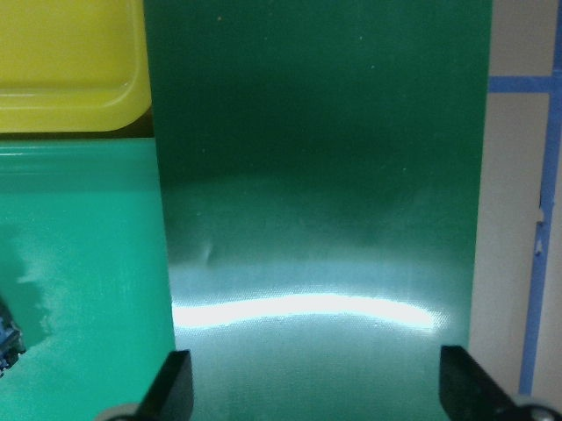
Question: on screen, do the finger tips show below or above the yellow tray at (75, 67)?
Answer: Below

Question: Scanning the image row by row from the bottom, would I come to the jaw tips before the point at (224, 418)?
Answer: No

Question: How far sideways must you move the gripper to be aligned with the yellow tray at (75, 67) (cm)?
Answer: Left 14 cm

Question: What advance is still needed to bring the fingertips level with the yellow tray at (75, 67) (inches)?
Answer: 4 in

